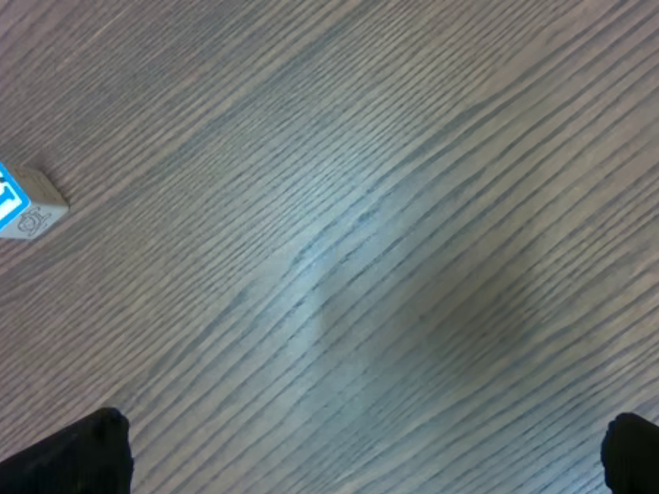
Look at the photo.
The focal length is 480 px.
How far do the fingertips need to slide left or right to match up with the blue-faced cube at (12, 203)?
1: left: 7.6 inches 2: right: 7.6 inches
1
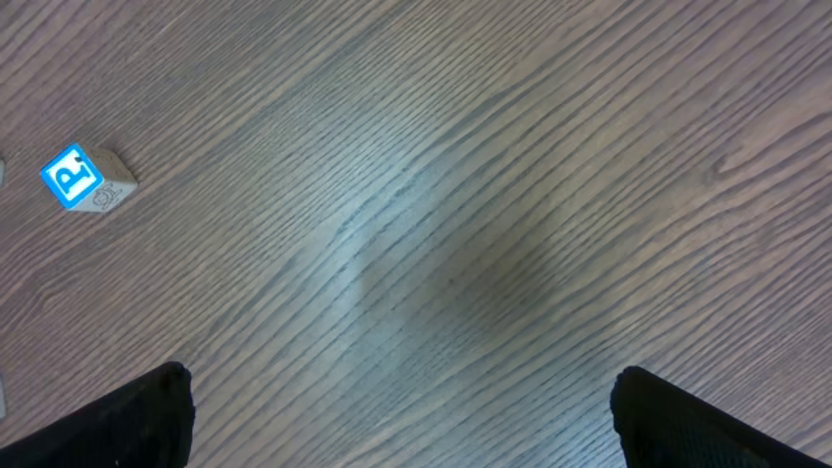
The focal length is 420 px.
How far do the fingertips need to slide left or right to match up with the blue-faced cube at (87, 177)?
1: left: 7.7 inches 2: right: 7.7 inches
1
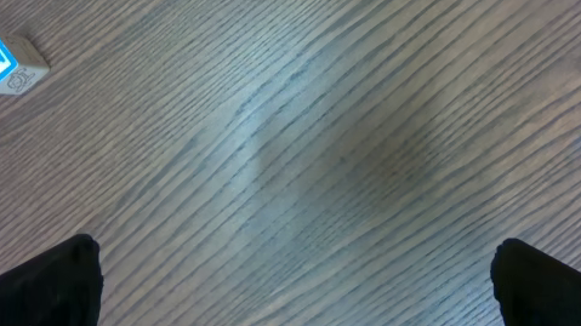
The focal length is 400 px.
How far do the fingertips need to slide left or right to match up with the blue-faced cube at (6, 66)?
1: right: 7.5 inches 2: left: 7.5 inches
2
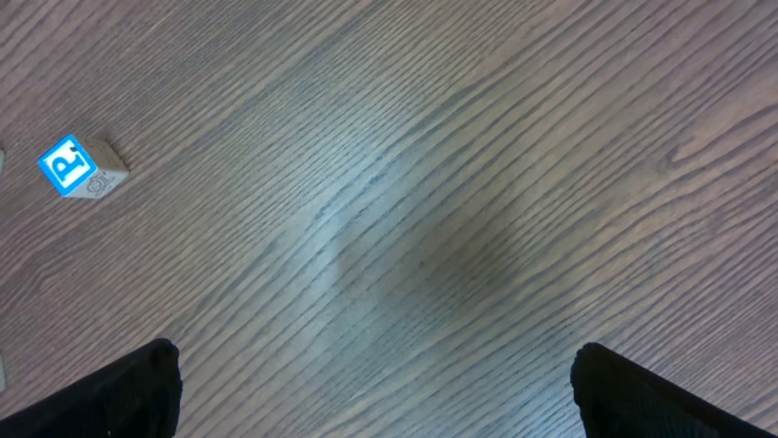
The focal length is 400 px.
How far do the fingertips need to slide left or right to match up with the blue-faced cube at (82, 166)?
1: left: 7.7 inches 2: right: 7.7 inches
1
